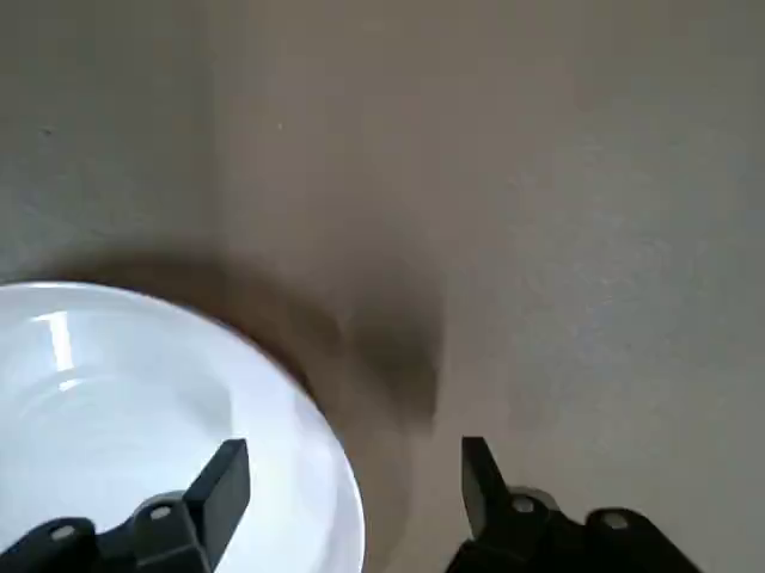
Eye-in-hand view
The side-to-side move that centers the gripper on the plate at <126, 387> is 0.09 m to the left.
